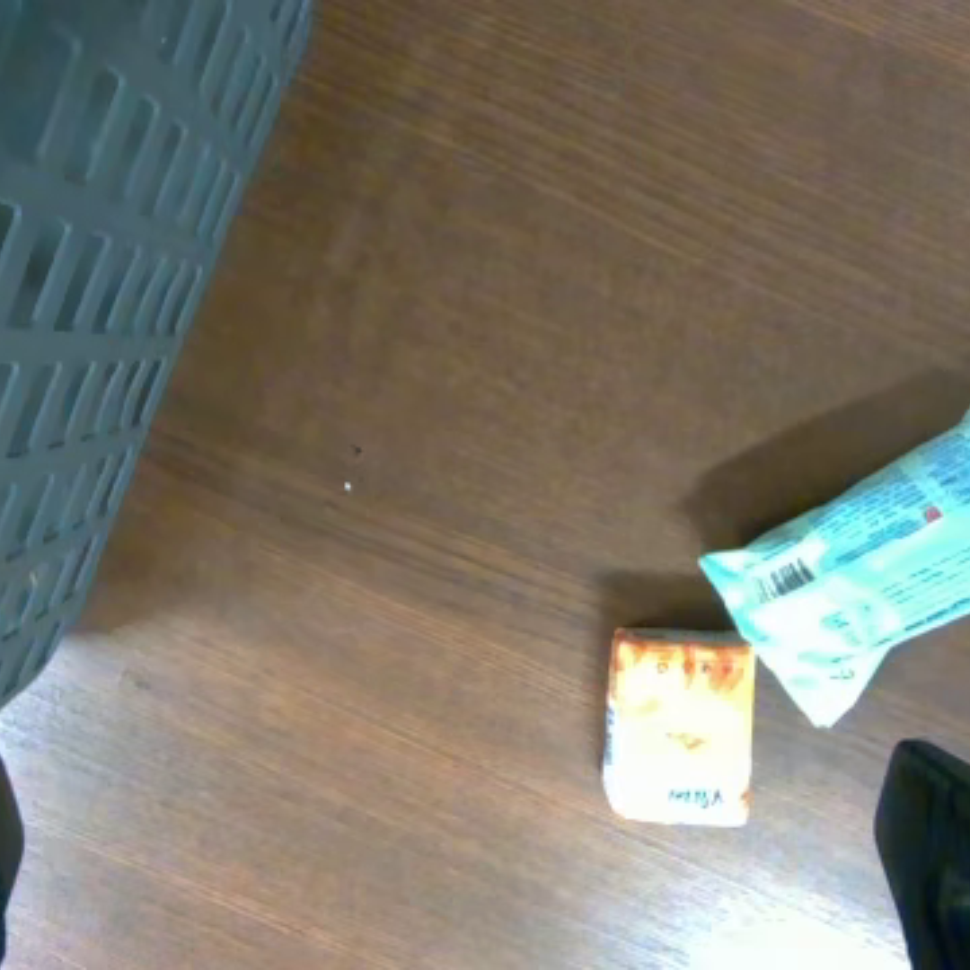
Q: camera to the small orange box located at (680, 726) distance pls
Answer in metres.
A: roughly 0.345 metres
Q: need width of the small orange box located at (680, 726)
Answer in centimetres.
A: roughly 5.8 centimetres
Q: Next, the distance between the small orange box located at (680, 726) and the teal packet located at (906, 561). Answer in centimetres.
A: roughly 10.5 centimetres
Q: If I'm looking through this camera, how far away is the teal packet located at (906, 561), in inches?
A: roughly 12.5 inches
